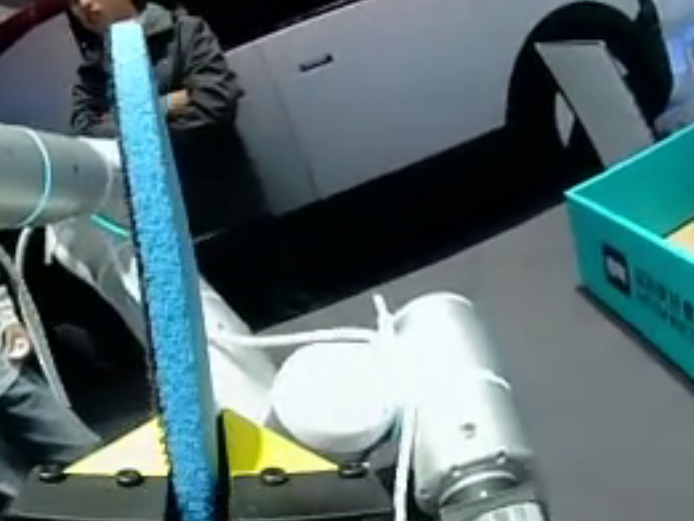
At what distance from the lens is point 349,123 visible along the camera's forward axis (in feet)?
8.452

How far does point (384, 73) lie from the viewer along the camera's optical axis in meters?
2.510

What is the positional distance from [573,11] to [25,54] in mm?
2805

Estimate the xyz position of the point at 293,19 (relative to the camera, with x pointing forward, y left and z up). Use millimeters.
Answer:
(2384, 206, 1084)

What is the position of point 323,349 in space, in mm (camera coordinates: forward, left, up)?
(461, 18, -73)

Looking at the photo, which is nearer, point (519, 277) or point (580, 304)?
point (580, 304)

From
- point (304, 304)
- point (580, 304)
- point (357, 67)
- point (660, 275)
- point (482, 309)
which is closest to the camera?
point (660, 275)

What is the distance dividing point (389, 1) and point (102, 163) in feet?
7.094

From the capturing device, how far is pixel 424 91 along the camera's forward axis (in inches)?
101.45

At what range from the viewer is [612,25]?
2.591 m

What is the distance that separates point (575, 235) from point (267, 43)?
6.619ft

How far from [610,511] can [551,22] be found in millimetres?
2655

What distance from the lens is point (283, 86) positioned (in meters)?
2.455

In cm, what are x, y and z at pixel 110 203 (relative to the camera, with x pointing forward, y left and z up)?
(58.6, 26.2, 6.3)

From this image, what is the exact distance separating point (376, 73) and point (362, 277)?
3.336 ft

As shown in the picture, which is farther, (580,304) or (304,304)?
(304,304)

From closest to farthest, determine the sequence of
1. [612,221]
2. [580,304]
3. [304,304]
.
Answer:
[612,221], [580,304], [304,304]

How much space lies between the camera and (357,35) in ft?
7.962

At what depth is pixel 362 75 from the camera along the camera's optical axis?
249.9 cm

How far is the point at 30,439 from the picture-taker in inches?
49.06

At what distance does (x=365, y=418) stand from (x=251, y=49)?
2.256 metres

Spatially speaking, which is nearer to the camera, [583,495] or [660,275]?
[583,495]

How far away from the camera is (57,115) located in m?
2.444
